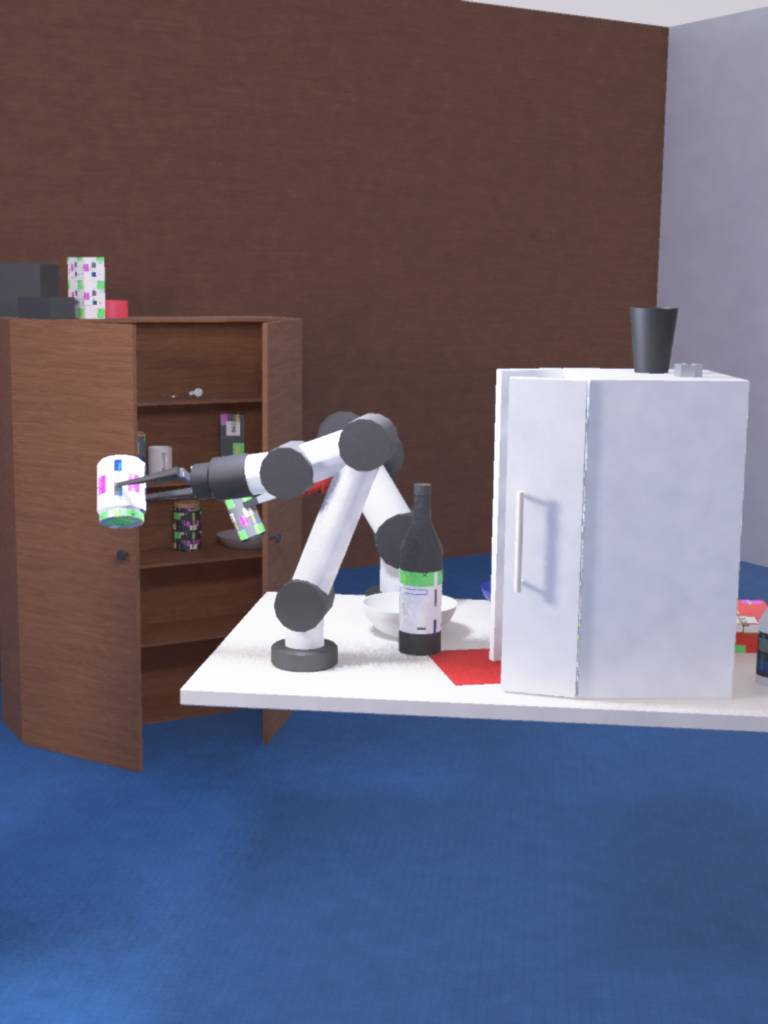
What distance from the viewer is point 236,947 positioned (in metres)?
2.780

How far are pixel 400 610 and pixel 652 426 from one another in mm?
588

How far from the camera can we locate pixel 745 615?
2.617m

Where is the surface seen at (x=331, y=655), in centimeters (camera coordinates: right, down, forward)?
(-9.0, 24.5, 241.5)

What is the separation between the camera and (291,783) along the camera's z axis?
12.064 ft

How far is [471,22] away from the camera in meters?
6.269

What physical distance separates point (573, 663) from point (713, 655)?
0.741 ft

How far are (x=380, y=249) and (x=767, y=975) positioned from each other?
412.7 centimetres

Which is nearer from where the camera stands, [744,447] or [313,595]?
[744,447]

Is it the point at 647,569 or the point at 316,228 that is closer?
the point at 647,569

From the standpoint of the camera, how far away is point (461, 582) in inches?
240.49

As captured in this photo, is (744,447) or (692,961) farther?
(692,961)

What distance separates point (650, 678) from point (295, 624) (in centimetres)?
59.5

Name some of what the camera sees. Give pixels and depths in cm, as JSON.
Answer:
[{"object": "cup", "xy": [652, 338], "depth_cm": 232.1}, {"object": "jar", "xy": [122, 498], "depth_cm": 240.7}]

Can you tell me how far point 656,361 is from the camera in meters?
2.331

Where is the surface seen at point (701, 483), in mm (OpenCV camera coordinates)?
(497, -45, 2217)

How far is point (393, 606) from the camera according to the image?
2735mm

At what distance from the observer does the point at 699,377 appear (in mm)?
2266
